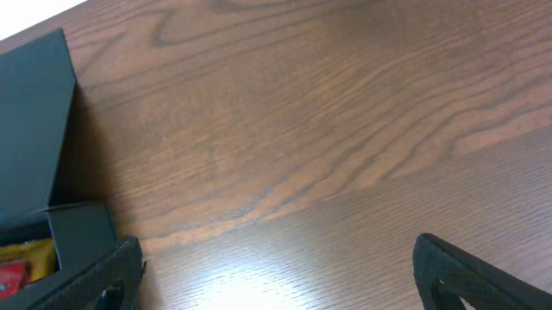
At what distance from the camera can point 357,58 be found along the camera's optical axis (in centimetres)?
31.9

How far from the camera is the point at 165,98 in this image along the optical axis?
351mm

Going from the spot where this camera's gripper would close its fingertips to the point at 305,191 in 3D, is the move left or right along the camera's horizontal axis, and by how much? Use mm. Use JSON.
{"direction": "right", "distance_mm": 37}

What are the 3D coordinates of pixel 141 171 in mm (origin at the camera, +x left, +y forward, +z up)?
(166, 350, -23)

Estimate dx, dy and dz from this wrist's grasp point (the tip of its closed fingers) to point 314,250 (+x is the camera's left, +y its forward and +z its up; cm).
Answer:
(-4.6, 22.0, -7.4)

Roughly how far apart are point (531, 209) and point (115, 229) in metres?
0.47

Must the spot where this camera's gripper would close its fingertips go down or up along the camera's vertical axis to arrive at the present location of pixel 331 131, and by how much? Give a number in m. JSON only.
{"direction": "up", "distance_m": 0.060}

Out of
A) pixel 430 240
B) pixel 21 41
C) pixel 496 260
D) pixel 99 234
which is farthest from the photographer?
pixel 21 41

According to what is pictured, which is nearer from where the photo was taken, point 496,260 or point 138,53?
point 496,260

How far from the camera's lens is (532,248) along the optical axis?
0.931 feet

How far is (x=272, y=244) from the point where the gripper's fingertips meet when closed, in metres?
0.24

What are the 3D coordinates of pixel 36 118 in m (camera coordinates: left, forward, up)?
(0.299, 0.350, 0.044)

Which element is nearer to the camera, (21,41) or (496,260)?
(496,260)

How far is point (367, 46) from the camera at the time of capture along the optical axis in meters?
0.32

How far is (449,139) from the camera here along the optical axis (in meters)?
0.30

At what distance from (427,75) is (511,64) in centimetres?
8.4

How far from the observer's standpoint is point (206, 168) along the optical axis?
0.34 meters

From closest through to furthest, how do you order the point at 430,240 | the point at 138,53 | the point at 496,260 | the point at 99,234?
1. the point at 430,240
2. the point at 496,260
3. the point at 99,234
4. the point at 138,53

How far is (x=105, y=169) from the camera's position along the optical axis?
357 millimetres

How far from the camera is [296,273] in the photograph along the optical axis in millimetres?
317

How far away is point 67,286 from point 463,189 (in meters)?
0.34

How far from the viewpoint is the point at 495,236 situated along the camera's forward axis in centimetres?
28.9

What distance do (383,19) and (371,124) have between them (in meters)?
0.12

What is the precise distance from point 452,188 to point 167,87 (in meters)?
0.35

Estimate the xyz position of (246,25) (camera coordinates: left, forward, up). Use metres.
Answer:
(0.033, 0.340, 0.157)

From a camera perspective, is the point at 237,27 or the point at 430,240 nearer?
the point at 430,240

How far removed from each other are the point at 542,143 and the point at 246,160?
315 millimetres
